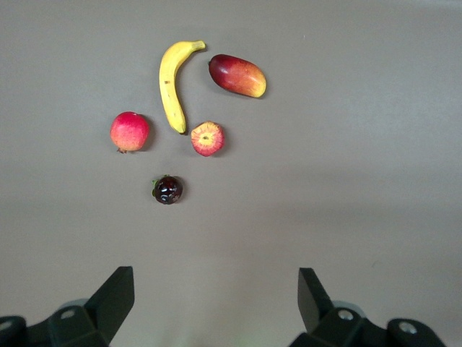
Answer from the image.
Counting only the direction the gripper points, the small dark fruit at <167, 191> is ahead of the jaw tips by 420 millimetres.
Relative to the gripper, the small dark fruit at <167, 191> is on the left.
